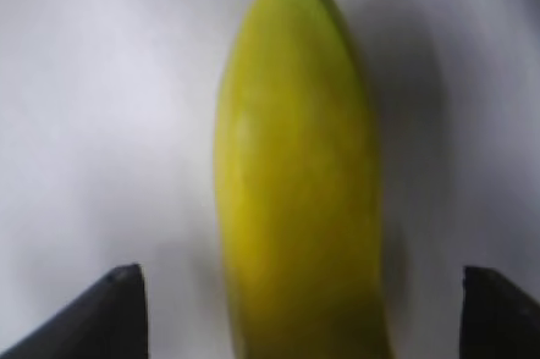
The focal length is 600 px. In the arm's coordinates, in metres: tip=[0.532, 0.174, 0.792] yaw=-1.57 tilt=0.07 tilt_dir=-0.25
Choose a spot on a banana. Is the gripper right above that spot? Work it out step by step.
Banana: pixel (297, 194)
Spot straight below the gripper: (305, 315)
Offset right in the picture: about -0.002 m
Offset up in the picture: about 0.026 m
Picture right, in the arm's axes = (cos(yaw), sin(yaw)) = (cos(-1.57), sin(-1.57)) = (0.001, -1.000)
Picture up, in the arm's axes = (-sin(yaw), cos(yaw)) = (1.000, 0.001)
Move = offset right * picture right + offset up * picture up = -0.002 * (0.001, -1.000) + 0.026 * (1.000, 0.001) = (0.026, 0.002) m
Goal = tip + move = (0.532, 0.174) + (0.026, 0.002) = (0.558, 0.176) m
Distance to move = sqrt(0.026^2 + 0.002^2) = 0.026 m
Lined up (within 0.02 m)? 0.026 >= 0.02, so no
